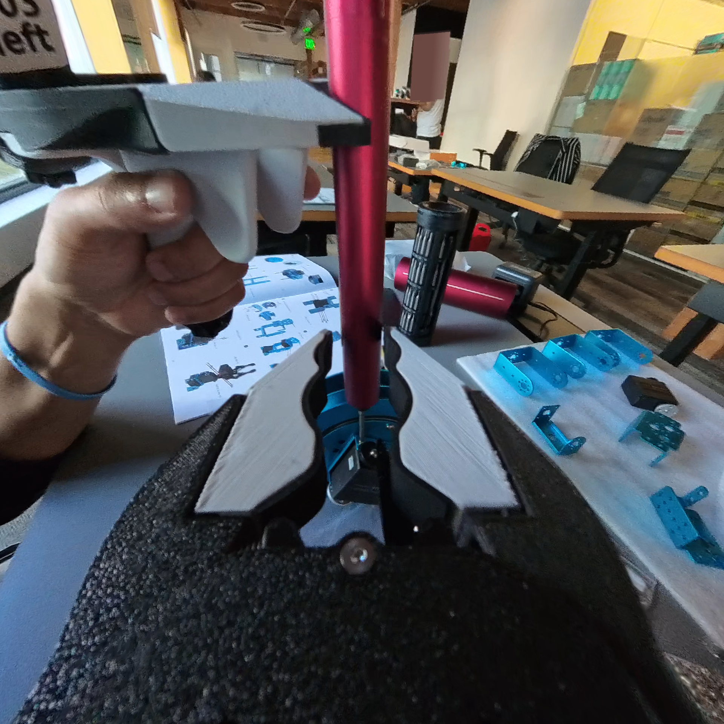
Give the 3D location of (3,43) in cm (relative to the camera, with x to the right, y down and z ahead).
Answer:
(-14.4, -12.8, 12.2)

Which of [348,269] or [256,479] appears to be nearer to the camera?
[256,479]

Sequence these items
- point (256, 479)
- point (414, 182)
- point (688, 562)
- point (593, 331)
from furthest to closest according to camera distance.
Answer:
point (414, 182), point (593, 331), point (688, 562), point (256, 479)

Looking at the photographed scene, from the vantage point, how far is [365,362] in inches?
5.93

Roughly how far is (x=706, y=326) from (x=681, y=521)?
1.363 m

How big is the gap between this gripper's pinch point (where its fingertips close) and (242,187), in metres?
0.077

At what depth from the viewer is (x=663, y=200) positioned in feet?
10.454

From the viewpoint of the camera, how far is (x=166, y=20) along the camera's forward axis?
14.976 feet

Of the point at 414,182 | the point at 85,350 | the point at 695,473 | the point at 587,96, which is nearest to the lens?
the point at 85,350

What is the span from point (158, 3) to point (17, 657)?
290.44 inches

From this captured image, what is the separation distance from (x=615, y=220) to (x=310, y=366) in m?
1.875

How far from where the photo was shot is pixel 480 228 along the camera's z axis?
278.7 centimetres

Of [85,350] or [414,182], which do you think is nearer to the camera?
[85,350]

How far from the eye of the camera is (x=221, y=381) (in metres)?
0.354

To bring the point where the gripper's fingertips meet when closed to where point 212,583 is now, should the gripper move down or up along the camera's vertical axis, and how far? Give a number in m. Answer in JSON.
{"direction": "down", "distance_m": 0.050}

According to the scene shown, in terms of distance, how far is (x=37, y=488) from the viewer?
0.828 feet

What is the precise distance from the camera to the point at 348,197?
109 millimetres

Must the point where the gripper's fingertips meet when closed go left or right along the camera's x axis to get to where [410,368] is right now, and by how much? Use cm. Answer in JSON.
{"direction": "right", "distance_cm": 1.8}

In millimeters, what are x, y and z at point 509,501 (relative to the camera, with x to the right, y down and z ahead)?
(31, 29, 64)

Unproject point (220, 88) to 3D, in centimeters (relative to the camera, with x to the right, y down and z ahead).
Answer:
(-4.2, -8.0, 8.9)

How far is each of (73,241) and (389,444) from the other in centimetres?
19.9

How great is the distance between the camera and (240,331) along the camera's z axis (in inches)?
16.96

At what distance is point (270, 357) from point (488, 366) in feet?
0.951

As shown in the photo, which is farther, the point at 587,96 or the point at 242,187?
the point at 587,96

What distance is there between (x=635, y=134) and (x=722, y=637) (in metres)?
5.023

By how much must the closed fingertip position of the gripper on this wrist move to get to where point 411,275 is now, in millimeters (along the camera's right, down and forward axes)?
(64, -96, 238)

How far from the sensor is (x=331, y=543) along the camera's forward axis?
0.230 m
